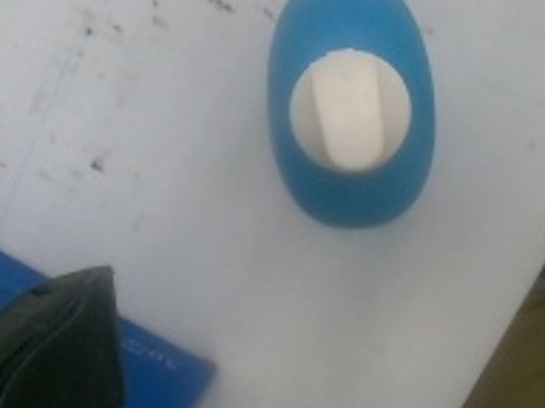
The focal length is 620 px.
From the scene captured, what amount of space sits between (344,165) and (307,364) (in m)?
0.230

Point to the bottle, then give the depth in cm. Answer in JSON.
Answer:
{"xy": [347, 120], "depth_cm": 15.7}

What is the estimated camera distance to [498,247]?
34.4cm

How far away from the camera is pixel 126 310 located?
1.232 ft

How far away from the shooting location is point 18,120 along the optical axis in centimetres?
37.8

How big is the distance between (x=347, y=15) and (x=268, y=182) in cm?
18.3

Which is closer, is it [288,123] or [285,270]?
[288,123]

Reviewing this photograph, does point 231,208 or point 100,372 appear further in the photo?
point 231,208

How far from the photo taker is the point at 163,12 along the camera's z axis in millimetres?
363

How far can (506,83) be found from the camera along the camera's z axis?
33.8 cm

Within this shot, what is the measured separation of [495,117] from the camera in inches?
13.39

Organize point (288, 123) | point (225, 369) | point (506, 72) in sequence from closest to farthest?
point (288, 123), point (506, 72), point (225, 369)

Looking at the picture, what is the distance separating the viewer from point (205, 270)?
1.205 feet

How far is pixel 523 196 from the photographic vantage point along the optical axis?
340 millimetres

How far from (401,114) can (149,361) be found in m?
0.231

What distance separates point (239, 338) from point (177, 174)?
0.342 feet

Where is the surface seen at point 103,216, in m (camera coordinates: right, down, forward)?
(-0.099, 0.008, 0.374)

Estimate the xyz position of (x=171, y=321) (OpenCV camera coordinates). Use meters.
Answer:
(-0.060, 0.071, 0.372)
